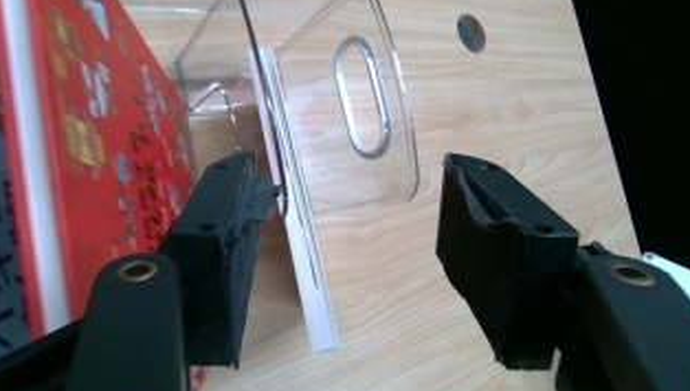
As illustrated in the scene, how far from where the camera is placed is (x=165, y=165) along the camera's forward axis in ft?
0.770

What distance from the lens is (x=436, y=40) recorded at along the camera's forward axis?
54.5cm

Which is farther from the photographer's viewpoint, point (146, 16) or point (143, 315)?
point (146, 16)

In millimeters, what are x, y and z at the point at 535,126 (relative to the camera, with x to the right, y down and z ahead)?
(239, -88, 625)

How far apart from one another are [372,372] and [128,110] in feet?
1.072

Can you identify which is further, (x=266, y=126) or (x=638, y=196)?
(x=638, y=196)

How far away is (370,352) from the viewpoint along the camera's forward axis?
0.424m

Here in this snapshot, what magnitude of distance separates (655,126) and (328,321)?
125.3cm

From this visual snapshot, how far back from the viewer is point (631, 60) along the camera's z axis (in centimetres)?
128.2

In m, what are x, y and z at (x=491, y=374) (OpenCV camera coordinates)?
(0.148, 0.183, 0.506)

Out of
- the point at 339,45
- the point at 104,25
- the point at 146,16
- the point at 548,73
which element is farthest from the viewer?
the point at 548,73

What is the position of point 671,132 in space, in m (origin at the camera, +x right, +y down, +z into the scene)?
(0.771, -0.150, 1.195)

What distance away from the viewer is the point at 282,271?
15.25 inches

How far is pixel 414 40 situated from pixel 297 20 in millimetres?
221

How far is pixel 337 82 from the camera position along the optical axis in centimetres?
32.7

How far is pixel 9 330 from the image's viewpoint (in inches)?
6.51

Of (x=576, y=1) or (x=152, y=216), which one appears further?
(x=576, y=1)

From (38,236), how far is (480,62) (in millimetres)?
567

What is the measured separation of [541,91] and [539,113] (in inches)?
1.38

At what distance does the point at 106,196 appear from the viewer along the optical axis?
131 millimetres

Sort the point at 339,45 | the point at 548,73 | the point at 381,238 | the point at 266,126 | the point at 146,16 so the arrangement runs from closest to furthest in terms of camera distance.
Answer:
the point at 266,126
the point at 339,45
the point at 146,16
the point at 381,238
the point at 548,73

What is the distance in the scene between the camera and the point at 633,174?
49.84 inches

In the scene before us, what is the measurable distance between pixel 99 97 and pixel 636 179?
1381mm
